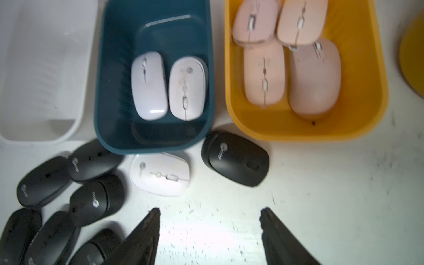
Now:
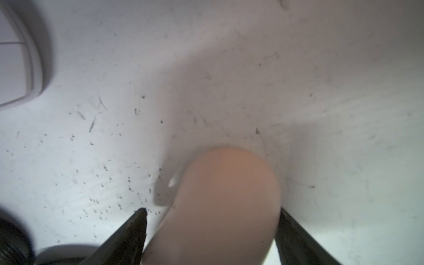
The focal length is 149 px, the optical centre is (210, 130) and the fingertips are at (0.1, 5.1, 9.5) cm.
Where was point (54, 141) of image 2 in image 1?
[177, 212]
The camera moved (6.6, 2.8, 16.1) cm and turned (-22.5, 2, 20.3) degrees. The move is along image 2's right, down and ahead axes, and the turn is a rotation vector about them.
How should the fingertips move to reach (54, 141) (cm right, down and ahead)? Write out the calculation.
In image 1: (177, 212)
Lens distortion: small
Without the rotation = (177, 212) rotated by (22.5, -2, -20.3) degrees = (193, 154)
Shift in x = 193 - 54 = 139 px
Pixels from centre = 193 - 210 = -17 px
Depth = (focal length × move right - pixels from centre × move ahead) / shift = (149 × 6.6 - (-17) × 16.1) / 139 = (983.4 - (-273.7)) / 139 = 1257.1 / 139 = 9.0 cm
Right of the camera = (x - centre x) × depth / focal length = (54 - 210) × 9.0 / 149 = -9.4 cm
Down from the camera = (y - centre y) × depth / focal length = (141 - 130) × 9.0 / 149 = 0.7 cm
From the fingertips = (right, down, depth) - fingertips = (-9.4, 0.7, 9.0) - (0.1, 5.1, 9.5) = (-9.5, -4.4, -0.5) cm
If I closed now, would that point be between the fingertips? no
